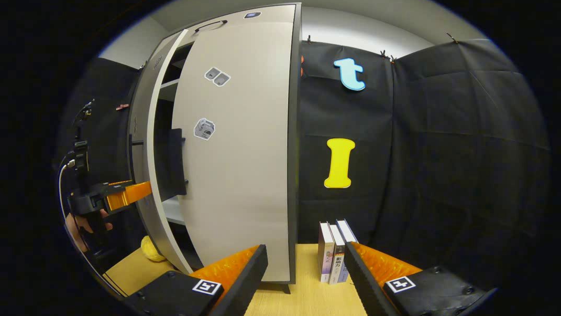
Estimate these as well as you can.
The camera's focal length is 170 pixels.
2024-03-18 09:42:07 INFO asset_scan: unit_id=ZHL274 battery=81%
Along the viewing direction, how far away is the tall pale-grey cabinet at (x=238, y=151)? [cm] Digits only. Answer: 31.6
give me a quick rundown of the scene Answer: A tall pale cabinet stands on a light wooden surface, with small stickers on its side and its open front facing left. Black fabric hangs behind it with a blue letter t and a yellow letter I on it, and a few books stand upright to the right of the cabinet. Black and orange gripper fingers show along the bottom, and another black and orange device is at the left.
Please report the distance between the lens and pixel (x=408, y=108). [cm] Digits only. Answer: 70.0
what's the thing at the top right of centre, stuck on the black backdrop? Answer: a light blue letter t
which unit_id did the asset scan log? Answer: ZHL274
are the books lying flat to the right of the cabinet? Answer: No, the books there are standing upright.
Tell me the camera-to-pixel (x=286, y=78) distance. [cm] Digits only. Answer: 30.0
